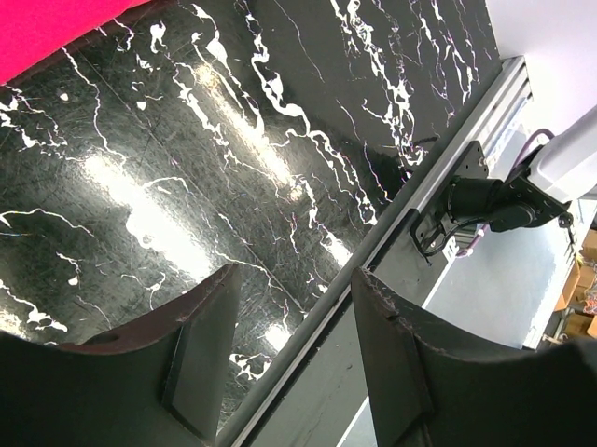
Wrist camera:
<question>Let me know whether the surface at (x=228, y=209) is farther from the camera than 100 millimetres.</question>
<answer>Yes</answer>
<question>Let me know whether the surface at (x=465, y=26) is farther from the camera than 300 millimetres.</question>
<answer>Yes</answer>
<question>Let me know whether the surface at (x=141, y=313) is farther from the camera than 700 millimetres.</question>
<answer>No</answer>
